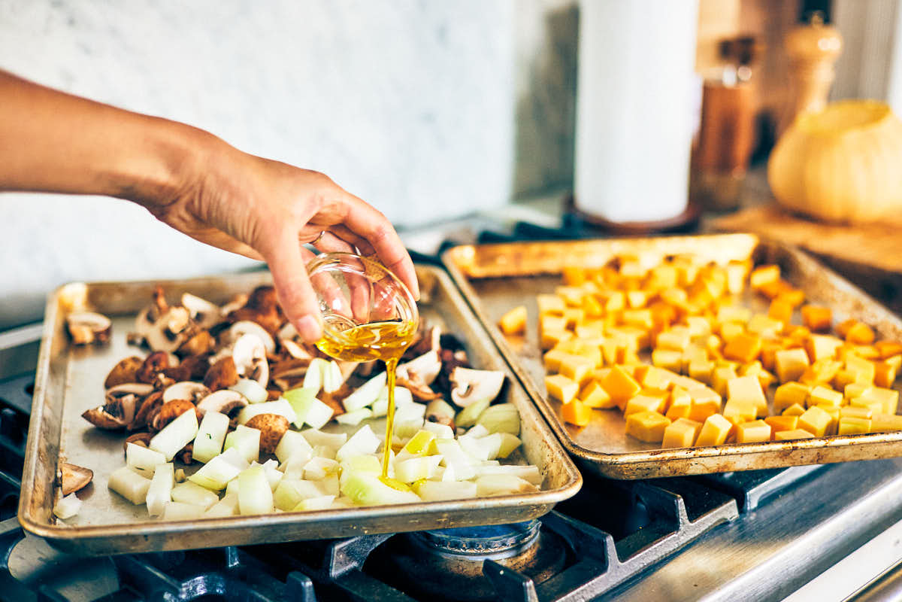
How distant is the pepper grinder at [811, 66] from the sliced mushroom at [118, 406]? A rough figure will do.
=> 74 cm
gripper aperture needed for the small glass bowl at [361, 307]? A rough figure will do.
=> 8 cm
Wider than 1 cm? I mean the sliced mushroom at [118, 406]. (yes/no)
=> yes
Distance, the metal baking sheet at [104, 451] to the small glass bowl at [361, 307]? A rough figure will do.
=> 18 cm
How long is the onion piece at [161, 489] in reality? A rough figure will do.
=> 3 cm
